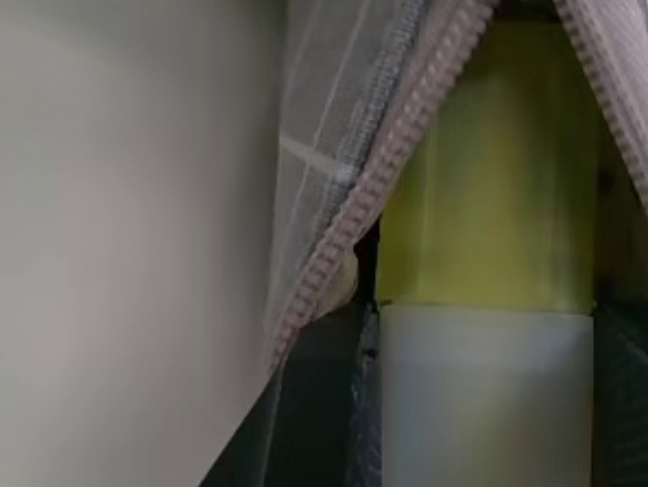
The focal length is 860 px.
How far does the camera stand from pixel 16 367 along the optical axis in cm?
14.0

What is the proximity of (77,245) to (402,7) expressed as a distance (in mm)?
81

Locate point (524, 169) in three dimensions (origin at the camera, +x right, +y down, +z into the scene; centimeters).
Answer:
(2.1, -0.8, 9.1)

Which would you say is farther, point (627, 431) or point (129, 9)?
point (129, 9)

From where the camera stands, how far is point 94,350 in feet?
0.492

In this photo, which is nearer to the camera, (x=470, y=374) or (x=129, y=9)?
(x=470, y=374)

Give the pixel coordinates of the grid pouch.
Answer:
(361,88)

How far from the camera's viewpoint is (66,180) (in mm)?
144

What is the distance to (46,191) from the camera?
14.2 centimetres

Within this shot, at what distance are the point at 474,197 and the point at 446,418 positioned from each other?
24 millimetres

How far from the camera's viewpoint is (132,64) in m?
0.152

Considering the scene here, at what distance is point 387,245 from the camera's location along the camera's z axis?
0.310 feet

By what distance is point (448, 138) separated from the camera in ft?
0.304

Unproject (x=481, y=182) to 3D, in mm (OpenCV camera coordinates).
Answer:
(17, -7, 92)

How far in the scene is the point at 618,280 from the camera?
9.0 centimetres

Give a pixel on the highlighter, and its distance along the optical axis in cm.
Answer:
[483,459], 9.1 cm
